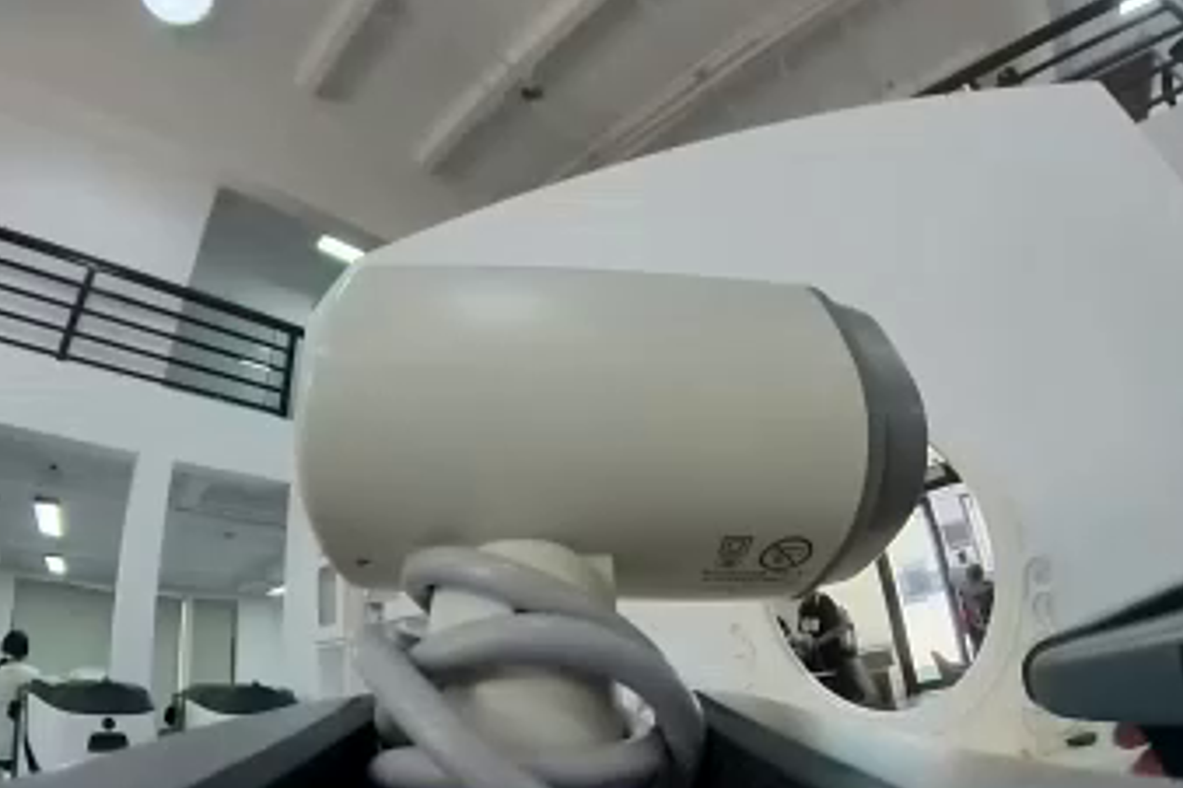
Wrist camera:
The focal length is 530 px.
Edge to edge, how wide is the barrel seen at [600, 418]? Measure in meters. 0.052 m.
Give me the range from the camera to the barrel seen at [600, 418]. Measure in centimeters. 7.8 cm.
